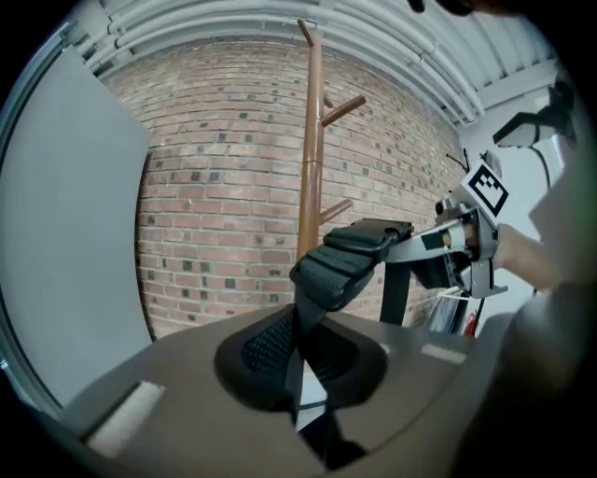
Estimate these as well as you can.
From the camera, how far is the rack seen at (311, 140)?

About 19.8cm.

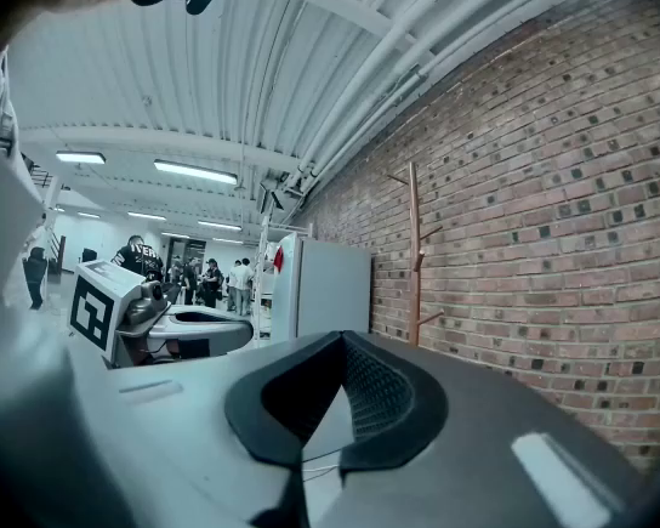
From the camera, how far is the spot at (478, 238)?

About 62.0cm.

